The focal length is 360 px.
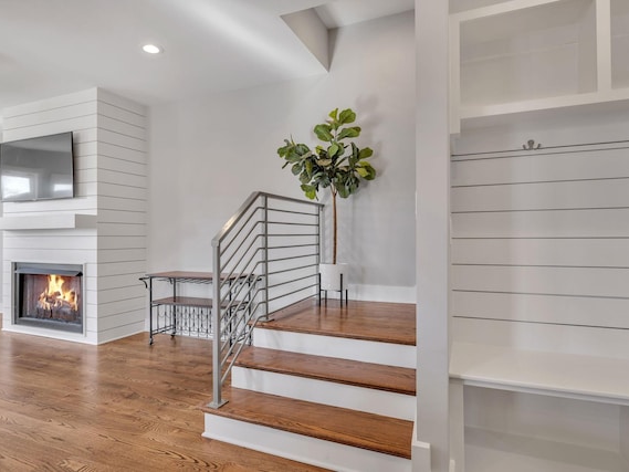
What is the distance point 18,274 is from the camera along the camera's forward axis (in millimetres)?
4332

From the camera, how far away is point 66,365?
319cm

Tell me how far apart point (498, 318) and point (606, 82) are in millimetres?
1341

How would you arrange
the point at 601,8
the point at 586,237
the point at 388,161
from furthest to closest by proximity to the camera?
the point at 388,161
the point at 586,237
the point at 601,8

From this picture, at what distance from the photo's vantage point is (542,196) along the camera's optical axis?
6.91 feet

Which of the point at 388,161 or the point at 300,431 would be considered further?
the point at 388,161

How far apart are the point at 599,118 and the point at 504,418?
1.75 meters

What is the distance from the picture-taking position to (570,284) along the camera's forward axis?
2053 millimetres

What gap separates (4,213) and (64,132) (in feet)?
4.91

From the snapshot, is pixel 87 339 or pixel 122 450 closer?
pixel 122 450

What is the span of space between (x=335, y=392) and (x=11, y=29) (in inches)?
136

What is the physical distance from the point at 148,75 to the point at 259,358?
2.91 m

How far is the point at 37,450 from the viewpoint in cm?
194

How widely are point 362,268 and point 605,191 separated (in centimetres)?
186

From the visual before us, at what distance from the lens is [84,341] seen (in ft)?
12.6

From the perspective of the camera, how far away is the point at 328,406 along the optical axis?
2.06m

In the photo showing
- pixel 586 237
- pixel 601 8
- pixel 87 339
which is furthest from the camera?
pixel 87 339

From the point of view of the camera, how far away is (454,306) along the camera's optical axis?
7.41 feet

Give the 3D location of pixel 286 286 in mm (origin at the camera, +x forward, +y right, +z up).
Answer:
(3640, -283, -516)

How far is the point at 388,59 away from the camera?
3215 mm

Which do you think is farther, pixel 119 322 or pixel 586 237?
pixel 119 322

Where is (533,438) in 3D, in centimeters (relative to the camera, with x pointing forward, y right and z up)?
(202, 122, -113)

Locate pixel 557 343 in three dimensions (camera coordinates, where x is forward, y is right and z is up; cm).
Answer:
(207, 138, -61)
